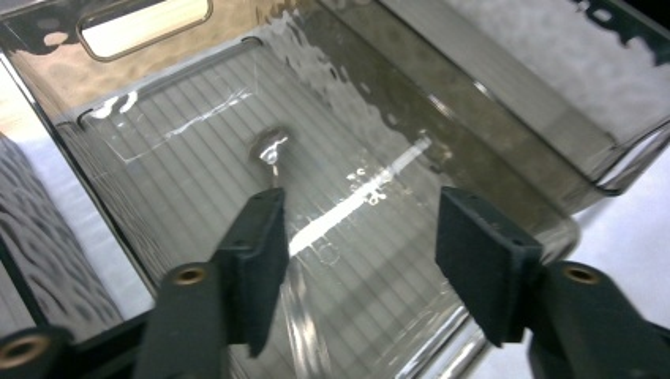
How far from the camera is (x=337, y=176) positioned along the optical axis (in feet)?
0.777

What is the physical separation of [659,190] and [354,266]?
24.9 centimetres

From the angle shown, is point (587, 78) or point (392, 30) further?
point (587, 78)

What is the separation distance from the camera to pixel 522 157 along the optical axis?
0.589 ft

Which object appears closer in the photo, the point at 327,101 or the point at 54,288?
the point at 54,288

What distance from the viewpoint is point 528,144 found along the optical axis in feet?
0.571

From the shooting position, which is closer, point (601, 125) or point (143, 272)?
point (143, 272)

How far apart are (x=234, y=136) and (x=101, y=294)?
124mm

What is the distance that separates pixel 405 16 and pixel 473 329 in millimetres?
274

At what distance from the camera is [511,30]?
301mm

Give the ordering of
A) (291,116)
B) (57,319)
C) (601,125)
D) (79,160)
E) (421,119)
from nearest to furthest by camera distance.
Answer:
1. (57,319)
2. (79,160)
3. (421,119)
4. (291,116)
5. (601,125)

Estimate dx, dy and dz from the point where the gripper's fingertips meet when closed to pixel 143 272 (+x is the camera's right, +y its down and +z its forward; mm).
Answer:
(-80, 23, 11)

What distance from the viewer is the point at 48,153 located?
22.1cm

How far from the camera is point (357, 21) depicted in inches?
8.22

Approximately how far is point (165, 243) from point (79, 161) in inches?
2.89

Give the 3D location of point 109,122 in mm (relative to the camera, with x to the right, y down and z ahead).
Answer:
(-156, -47, 236)

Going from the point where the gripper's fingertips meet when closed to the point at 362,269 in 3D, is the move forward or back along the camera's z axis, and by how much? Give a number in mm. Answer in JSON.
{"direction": "forward", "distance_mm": 96}

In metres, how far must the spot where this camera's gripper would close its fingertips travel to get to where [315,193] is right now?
0.118

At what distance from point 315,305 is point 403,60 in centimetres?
14.9

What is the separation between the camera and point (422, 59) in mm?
195

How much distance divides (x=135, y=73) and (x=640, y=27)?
1.155 ft

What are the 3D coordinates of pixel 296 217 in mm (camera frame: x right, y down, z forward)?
(-25, 18, 220)

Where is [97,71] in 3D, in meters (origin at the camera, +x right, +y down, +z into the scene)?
(-0.156, -0.077, 0.223)

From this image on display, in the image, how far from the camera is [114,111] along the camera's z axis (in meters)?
0.240

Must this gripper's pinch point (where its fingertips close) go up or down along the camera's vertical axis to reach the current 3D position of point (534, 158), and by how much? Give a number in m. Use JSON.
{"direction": "up", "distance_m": 0.023}

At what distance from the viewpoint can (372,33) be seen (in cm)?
20.3

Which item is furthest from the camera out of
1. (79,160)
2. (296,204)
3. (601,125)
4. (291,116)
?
(601,125)
